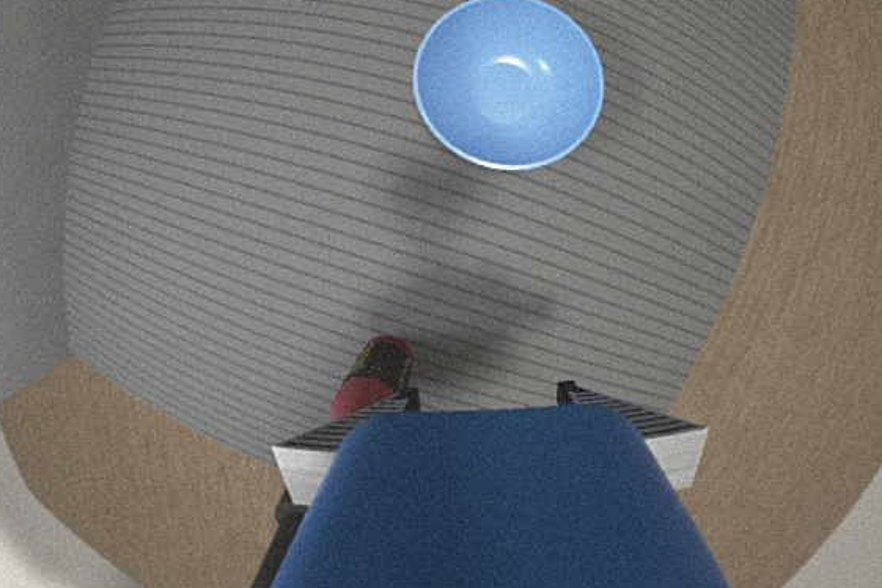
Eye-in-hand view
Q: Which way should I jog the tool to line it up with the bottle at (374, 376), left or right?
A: Going by the photo, left.
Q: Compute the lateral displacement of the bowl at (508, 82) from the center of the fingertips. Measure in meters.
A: Approximately 0.021 m right.
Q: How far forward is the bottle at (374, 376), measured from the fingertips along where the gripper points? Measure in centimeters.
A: 11.4 cm forward.
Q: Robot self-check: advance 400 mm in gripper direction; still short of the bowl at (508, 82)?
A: no
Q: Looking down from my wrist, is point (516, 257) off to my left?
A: no
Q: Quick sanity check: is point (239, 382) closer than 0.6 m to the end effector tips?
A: yes
